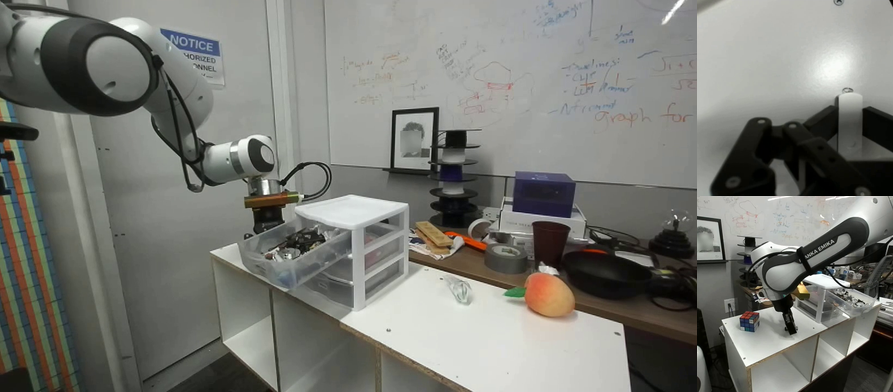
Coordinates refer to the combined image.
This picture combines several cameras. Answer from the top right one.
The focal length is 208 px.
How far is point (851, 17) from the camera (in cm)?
18.1
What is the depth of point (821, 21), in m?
0.181
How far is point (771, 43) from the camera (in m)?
0.181
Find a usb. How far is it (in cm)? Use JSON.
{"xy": [850, 133], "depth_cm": 16.7}
